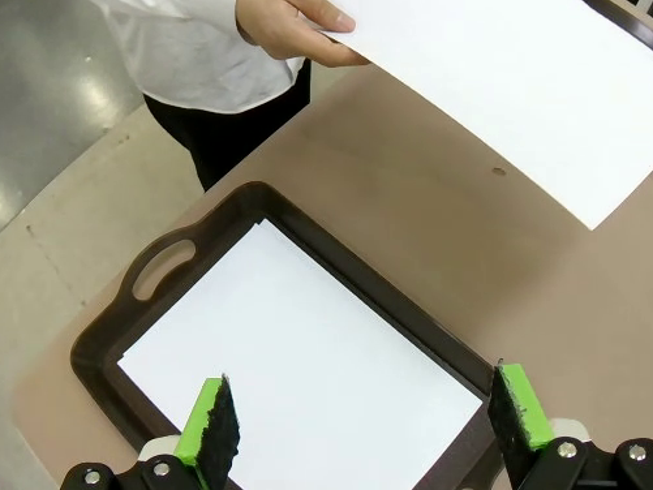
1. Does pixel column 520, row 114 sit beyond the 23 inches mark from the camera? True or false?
false
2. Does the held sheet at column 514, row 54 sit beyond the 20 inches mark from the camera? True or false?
false
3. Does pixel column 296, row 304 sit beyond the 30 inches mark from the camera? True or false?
false
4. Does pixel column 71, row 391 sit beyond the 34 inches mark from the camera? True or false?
false
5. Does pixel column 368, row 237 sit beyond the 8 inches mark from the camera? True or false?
true
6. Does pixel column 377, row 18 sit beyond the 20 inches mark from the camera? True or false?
false
